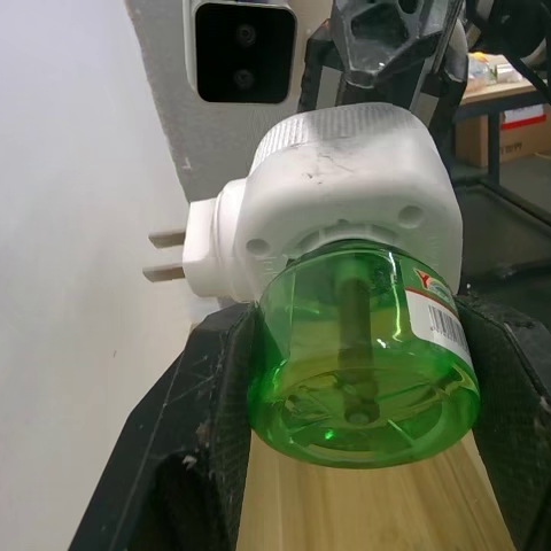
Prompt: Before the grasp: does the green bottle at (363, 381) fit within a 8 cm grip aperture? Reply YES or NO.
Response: YES

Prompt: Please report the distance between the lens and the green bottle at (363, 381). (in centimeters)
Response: 7.6

